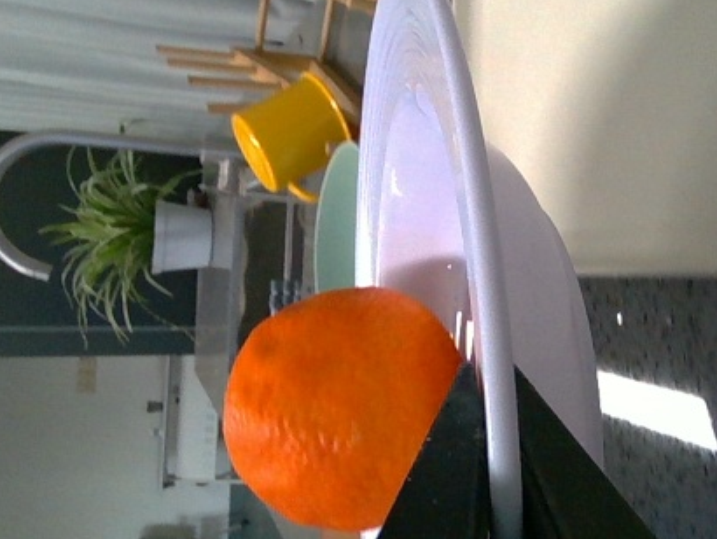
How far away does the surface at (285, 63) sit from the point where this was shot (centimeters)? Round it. 73 centimeters
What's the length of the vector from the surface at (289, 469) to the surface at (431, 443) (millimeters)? 72 millimeters
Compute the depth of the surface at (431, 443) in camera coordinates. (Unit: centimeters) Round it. 8 centimeters
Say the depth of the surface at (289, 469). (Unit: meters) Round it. 0.15 meters
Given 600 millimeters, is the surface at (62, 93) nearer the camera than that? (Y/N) N
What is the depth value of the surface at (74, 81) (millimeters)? 1253 millimeters
